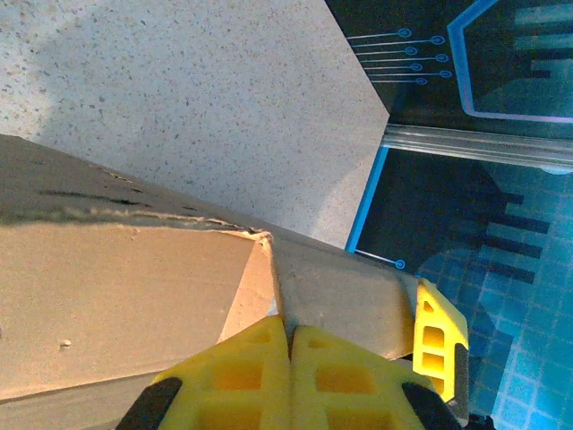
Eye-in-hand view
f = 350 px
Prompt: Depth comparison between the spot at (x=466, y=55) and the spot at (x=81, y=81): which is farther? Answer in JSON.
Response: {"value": "spot at (x=466, y=55)"}

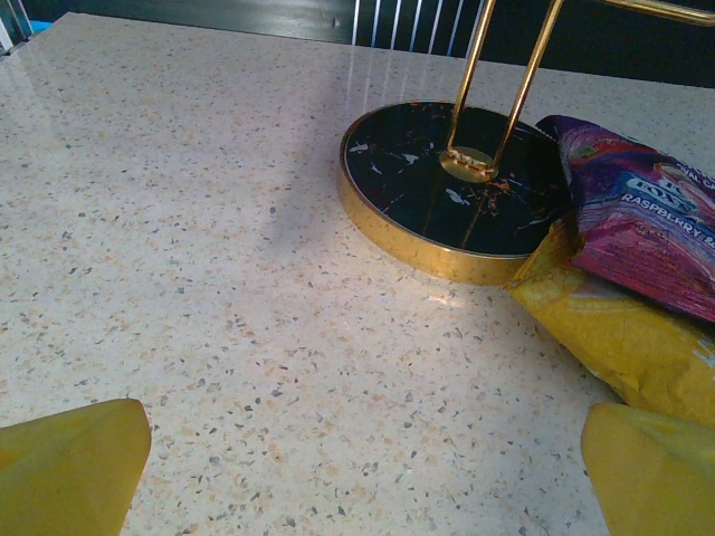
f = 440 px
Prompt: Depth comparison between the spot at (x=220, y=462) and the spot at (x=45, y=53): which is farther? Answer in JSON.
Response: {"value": "spot at (x=45, y=53)"}

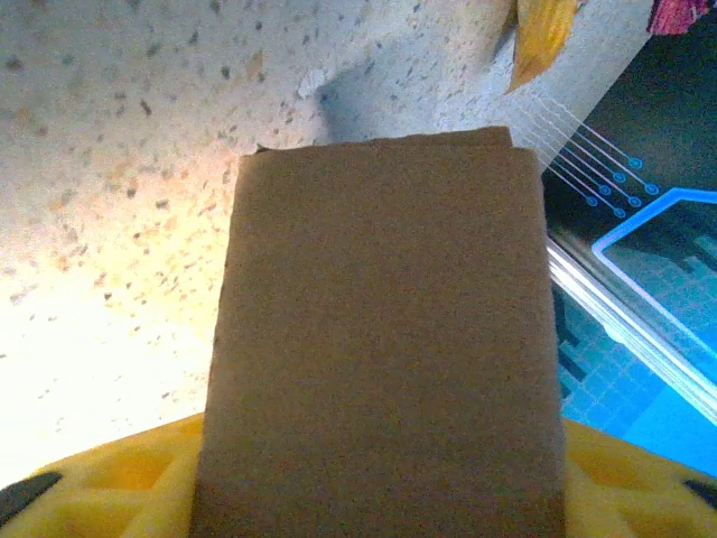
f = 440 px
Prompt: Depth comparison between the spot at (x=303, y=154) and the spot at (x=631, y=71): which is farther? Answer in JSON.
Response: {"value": "spot at (x=631, y=71)"}

